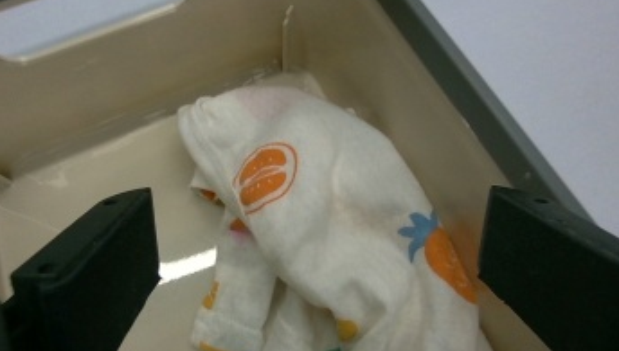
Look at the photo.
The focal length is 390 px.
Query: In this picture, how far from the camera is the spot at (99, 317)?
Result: The spot at (99, 317) lies at roughly 6.9 cm from the camera.
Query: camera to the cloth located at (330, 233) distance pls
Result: The cloth located at (330, 233) is at a depth of 13.8 cm.
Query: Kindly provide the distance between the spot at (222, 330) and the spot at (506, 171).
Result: The direct distance between the spot at (222, 330) and the spot at (506, 171) works out to 11.5 cm.
